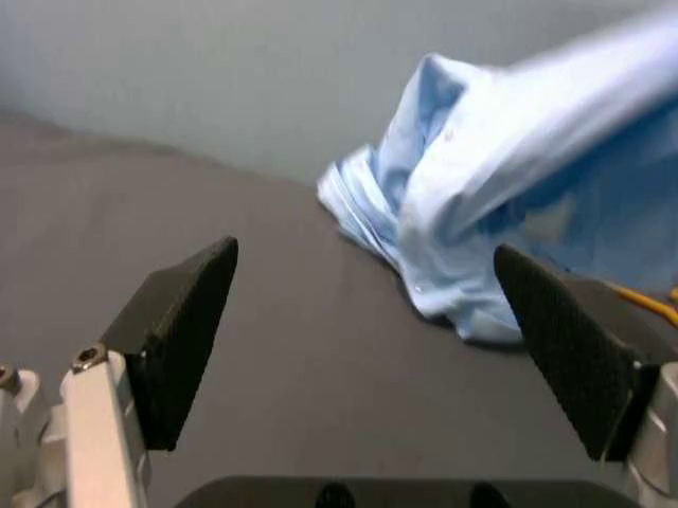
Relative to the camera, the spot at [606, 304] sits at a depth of 8.8 cm.
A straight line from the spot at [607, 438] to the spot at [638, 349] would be 1.7 cm long.
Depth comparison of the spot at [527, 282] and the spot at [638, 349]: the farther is the spot at [527, 282].
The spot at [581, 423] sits 8.7 cm from the camera.
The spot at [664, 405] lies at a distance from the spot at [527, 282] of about 4.3 cm.
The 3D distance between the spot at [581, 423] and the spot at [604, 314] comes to 2.2 cm.
